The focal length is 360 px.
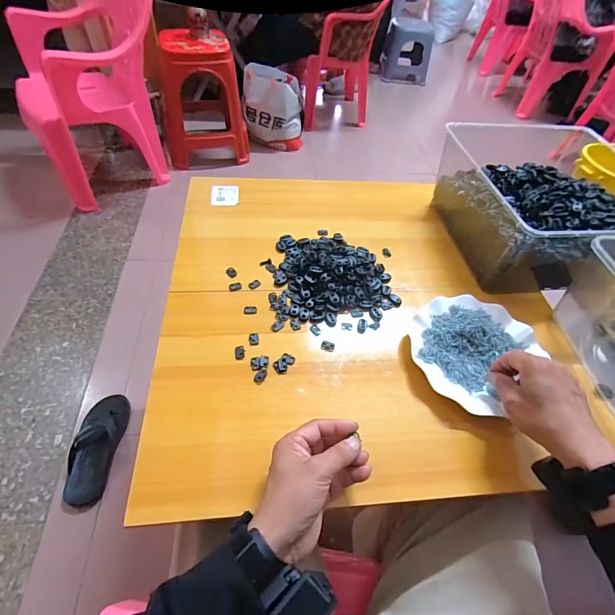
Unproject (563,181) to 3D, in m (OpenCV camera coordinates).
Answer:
(0.451, -0.221, 0.639)

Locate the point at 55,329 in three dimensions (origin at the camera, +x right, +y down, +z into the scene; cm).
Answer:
(-73.6, 6.4, 105.9)

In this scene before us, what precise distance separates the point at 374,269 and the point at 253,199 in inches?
11.09

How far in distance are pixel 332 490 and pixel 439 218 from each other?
0.548 m

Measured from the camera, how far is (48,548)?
71.8 centimetres

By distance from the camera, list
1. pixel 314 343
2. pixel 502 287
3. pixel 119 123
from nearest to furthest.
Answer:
pixel 314 343 → pixel 502 287 → pixel 119 123

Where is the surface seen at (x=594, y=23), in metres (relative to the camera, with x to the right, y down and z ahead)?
(1.557, -1.542, 1.969)

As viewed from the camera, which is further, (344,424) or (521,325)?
(521,325)

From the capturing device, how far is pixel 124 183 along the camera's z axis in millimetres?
1570

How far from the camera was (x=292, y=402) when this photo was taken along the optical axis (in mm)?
448

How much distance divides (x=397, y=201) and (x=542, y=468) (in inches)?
20.86

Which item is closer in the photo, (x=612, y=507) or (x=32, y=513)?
(x=612, y=507)

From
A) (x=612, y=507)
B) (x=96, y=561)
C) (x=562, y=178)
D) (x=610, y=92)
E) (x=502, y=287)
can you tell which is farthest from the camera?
(x=610, y=92)

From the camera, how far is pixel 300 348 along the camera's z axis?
49.3 centimetres

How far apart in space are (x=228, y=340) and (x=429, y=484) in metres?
0.301

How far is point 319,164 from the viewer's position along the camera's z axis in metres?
1.823

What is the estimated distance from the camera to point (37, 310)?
108.9cm

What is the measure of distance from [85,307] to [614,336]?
1.274 meters

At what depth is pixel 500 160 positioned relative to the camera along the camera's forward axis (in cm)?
172.7

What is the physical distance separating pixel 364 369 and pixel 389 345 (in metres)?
0.054

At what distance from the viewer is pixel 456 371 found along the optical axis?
0.482 metres

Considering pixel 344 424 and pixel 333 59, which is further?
pixel 333 59

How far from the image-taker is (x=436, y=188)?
0.710 m
